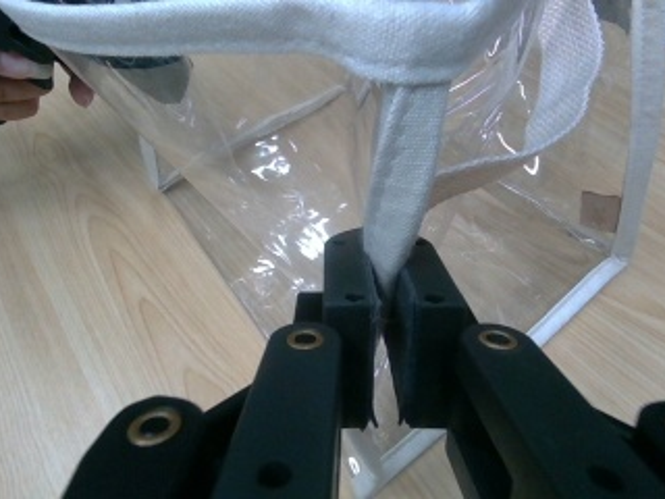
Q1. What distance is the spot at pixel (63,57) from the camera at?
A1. Depth: 21.9 cm.

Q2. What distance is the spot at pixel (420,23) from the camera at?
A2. Depth: 6.8 cm.

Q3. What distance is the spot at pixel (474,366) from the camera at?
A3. Depth: 6.9 cm.

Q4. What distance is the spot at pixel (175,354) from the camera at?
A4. Depth: 25.6 cm.

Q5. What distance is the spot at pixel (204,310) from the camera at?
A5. Depth: 27.1 cm.

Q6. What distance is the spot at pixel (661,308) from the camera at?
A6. Depth: 25.4 cm.

